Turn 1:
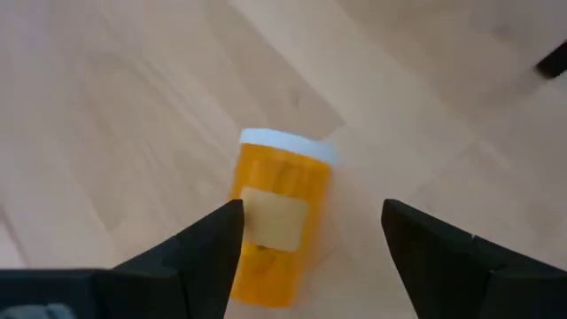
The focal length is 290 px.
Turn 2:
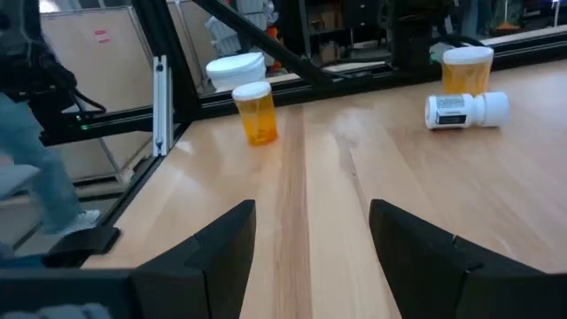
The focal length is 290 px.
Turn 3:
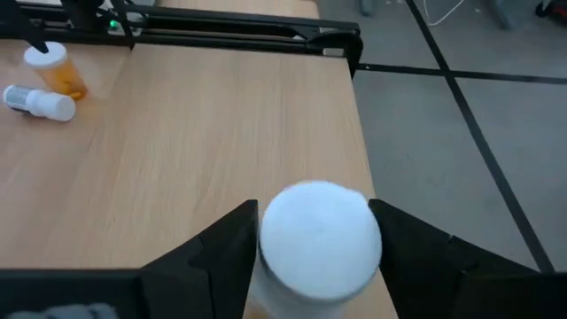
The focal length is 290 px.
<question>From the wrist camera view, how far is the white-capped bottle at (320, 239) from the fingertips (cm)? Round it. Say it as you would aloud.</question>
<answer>two centimetres</answer>
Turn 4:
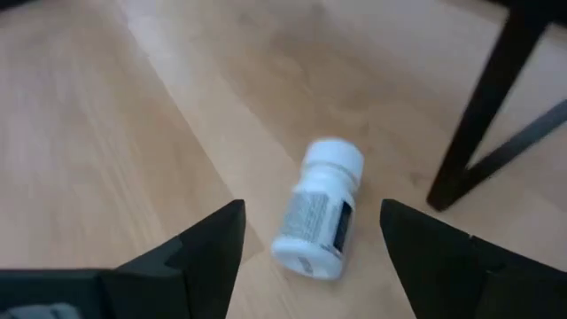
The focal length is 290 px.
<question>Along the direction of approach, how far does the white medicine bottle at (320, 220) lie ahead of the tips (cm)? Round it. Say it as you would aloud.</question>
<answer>two centimetres</answer>
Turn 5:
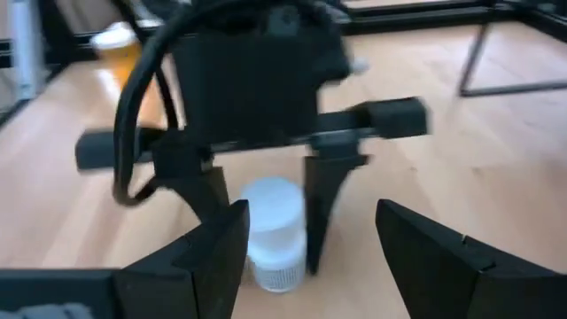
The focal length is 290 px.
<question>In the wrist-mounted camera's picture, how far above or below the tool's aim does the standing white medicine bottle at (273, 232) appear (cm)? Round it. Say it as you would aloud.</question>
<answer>two centimetres down</answer>
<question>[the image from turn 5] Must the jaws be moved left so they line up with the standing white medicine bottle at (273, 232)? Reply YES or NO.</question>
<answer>YES</answer>
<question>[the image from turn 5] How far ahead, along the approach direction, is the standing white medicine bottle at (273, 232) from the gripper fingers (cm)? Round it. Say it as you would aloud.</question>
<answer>two centimetres</answer>
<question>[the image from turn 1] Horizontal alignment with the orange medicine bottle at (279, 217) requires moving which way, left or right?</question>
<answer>left</answer>
